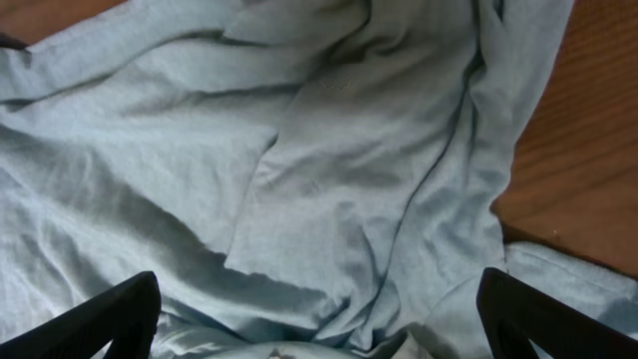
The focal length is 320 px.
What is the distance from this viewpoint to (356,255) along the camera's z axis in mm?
203

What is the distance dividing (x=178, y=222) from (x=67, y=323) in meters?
0.157

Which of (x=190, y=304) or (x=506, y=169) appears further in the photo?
(x=190, y=304)

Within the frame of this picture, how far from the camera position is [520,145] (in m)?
0.180

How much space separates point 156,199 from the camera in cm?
21.6

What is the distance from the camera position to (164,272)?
22.2cm

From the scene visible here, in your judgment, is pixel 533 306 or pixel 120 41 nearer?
pixel 533 306

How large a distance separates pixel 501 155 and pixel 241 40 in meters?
0.166

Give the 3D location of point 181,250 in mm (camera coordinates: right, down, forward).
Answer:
(-91, 49, 218)

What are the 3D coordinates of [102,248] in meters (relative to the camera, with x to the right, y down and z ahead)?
(-0.151, 0.050, 0.226)

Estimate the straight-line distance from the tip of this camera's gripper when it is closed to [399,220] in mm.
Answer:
113

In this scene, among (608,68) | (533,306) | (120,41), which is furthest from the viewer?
(120,41)

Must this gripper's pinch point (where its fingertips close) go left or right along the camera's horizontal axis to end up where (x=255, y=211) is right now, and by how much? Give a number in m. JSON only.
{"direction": "left", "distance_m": 0.038}

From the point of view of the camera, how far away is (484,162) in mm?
184

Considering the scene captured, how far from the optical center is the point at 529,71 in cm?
17.5

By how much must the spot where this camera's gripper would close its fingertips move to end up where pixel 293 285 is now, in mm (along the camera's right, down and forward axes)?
(-14, 35, 116)

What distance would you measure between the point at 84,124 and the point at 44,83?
0.038m

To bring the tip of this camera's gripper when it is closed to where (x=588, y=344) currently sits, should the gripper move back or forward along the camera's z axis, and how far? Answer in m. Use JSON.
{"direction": "back", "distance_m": 0.036}

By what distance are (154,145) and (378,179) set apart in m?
0.146

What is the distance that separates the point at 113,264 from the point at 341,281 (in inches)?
6.34

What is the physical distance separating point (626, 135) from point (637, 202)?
3.8 cm

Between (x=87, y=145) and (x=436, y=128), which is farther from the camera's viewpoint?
(x=87, y=145)

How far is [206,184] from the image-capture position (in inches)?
8.25

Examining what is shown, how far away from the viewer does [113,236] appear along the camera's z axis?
224 millimetres

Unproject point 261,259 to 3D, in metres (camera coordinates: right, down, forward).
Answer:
(-0.036, 0.053, 0.212)

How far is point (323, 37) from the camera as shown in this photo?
187 mm

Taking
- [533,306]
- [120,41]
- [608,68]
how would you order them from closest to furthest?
[533,306], [608,68], [120,41]
